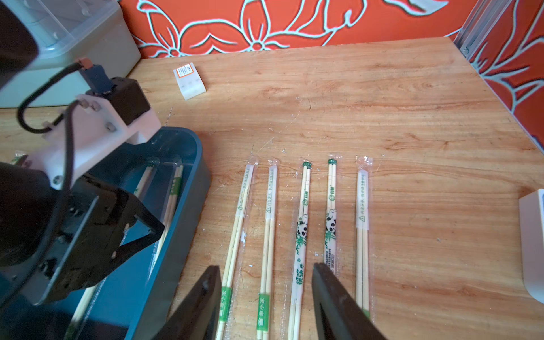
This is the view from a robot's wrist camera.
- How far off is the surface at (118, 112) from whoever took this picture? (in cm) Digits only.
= 15.6
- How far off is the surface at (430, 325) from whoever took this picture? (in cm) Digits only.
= 17.1
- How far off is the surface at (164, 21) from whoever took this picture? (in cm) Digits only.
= 47.6
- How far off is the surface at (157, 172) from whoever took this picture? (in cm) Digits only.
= 29.6
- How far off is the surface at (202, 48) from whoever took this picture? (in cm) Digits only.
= 50.7
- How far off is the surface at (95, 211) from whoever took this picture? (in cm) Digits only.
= 13.8
